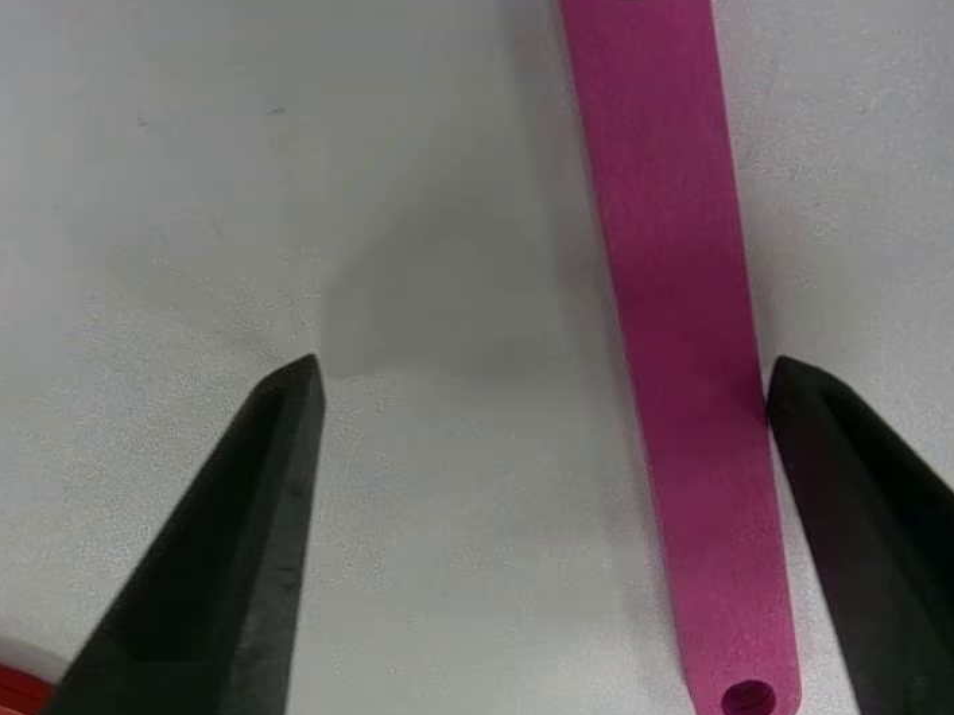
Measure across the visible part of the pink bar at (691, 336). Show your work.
Actual span ~ 1.8 cm
Edge pixels: (625, 346), (752, 327)
Span in pixels = sqrt((752 - 625)**2 + (346 - 327)**2) = 128 px
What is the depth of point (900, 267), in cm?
12.4
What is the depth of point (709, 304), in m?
0.12
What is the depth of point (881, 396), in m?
0.13
